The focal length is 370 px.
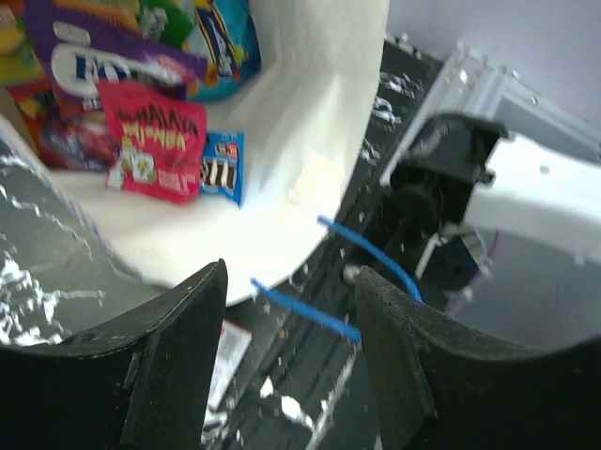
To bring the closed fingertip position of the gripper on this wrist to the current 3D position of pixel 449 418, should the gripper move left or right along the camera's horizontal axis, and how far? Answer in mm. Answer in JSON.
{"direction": "right", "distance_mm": 28}

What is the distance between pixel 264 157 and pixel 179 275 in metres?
0.132

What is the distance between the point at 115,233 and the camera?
291 millimetres

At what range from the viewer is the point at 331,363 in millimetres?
350

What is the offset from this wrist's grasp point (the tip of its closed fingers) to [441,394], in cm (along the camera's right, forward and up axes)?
(2.7, -8.8, -0.9)

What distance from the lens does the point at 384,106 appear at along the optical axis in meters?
0.460

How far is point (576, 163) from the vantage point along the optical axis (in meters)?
0.259

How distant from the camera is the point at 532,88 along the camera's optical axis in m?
0.506

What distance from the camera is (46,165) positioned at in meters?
0.357

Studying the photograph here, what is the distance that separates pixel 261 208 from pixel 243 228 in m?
0.023

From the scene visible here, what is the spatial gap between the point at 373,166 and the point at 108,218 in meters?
0.283

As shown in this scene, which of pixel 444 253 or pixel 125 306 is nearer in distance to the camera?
pixel 125 306

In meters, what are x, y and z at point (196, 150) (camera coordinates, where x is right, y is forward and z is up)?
(-0.083, 0.314, 0.066)

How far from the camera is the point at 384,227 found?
0.403 metres

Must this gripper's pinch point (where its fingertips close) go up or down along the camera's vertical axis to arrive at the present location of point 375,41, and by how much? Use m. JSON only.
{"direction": "up", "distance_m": 0.150}

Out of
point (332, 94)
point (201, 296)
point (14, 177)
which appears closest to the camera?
point (201, 296)

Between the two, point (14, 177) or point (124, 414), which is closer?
point (124, 414)

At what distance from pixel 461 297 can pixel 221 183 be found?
0.276 meters

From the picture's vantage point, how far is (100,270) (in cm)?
34.6

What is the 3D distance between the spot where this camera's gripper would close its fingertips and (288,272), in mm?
118

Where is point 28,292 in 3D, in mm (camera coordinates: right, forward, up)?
(-241, 330, -59)

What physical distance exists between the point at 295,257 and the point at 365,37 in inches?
6.63

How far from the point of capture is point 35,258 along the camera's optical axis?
0.340 m

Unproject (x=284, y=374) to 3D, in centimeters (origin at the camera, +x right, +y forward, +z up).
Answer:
(-0.9, 34.0, -13.6)

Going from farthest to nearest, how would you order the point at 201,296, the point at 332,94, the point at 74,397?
the point at 332,94, the point at 201,296, the point at 74,397

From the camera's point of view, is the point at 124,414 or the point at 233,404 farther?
the point at 233,404

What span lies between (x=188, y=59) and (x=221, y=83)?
85mm
